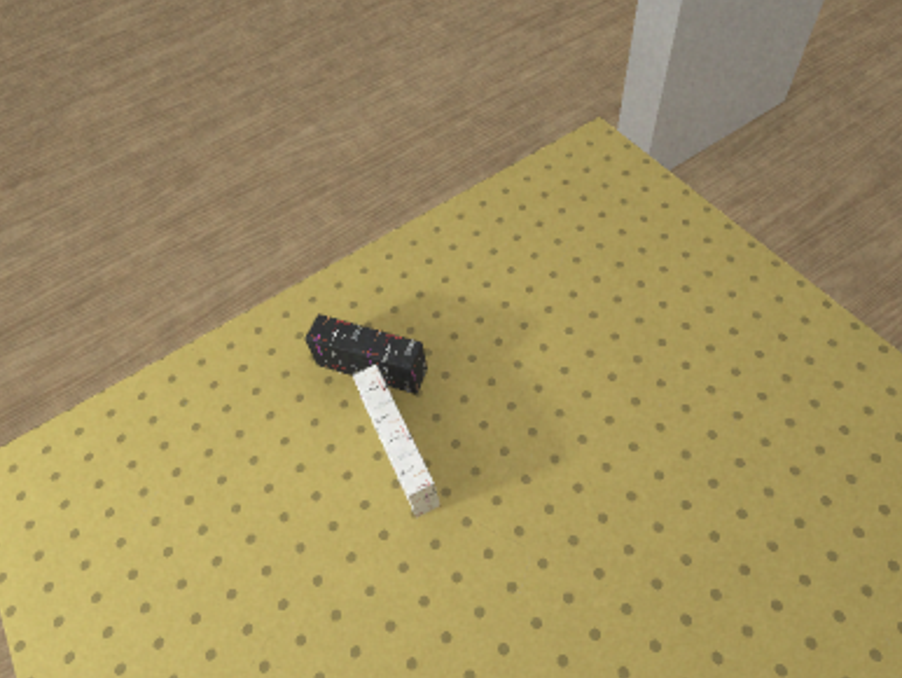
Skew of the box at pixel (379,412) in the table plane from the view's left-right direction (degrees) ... 64 deg
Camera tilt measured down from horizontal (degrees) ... 58 deg
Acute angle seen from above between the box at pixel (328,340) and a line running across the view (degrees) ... 20 deg
